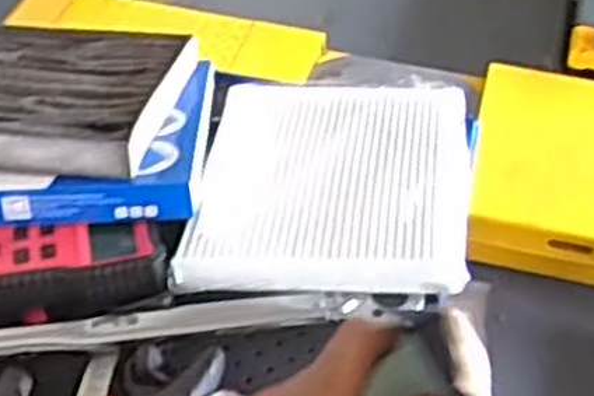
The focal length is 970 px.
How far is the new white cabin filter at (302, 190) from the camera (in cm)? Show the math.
Endpoints: (198, 190), (471, 190)
Real size ~ 20.4 cm
Apparent size = 471 - 198 = 273 px
Distance from the camera = focal length * real size / apparent size = 970 * 20.4 / 273 = 72.5 cm
